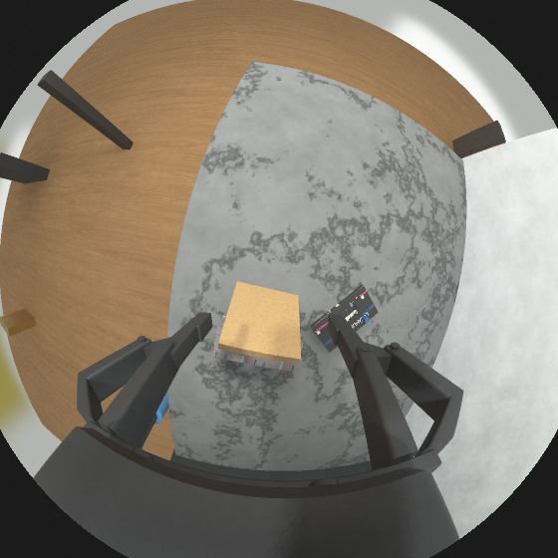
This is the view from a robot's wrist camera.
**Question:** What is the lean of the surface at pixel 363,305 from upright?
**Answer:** Roughly 90°

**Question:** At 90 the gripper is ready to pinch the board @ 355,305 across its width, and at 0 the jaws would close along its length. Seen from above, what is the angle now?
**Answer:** Roughly 36°

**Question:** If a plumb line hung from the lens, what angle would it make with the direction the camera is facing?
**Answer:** Roughly 9°

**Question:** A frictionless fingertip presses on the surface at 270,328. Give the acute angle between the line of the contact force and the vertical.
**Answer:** Roughly 58°

